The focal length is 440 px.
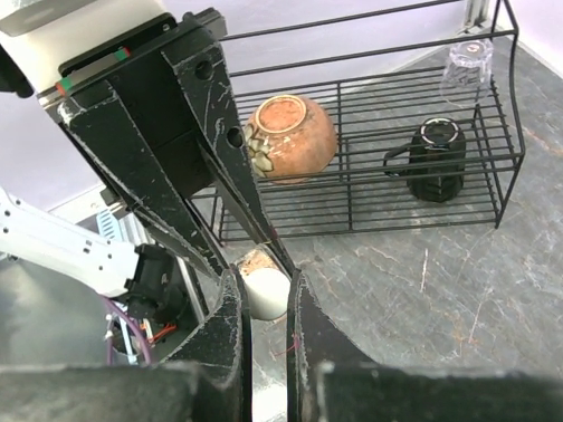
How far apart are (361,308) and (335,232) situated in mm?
129

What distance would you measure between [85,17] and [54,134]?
2.175ft

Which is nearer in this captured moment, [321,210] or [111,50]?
[111,50]

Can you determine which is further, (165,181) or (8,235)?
(8,235)

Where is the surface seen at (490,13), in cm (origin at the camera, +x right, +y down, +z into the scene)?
(42.2, -39.7, 88.4)

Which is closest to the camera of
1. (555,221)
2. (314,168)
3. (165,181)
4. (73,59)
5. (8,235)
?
(73,59)

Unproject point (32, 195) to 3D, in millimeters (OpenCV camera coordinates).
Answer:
(-463, -28, 807)

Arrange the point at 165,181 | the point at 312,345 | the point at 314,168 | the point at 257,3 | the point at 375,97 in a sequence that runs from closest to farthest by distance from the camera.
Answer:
the point at 312,345 < the point at 165,181 < the point at 314,168 < the point at 257,3 < the point at 375,97

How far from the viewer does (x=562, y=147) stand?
682 millimetres

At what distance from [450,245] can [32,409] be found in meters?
0.662

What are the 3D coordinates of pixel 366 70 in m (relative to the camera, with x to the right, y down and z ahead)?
(0.170, -0.279, 0.877)

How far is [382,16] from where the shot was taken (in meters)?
0.830

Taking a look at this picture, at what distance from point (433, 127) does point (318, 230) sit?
0.754 feet

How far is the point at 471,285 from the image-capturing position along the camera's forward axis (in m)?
0.600

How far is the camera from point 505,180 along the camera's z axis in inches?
26.59

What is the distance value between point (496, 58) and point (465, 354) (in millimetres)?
560

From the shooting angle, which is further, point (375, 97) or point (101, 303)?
point (375, 97)

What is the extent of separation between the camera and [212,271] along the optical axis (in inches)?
8.09

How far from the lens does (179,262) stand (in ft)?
2.273

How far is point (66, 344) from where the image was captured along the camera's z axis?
687 mm

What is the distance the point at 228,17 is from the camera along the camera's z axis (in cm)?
71.0

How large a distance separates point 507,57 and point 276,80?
1.411 feet

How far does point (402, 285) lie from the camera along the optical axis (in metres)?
0.621
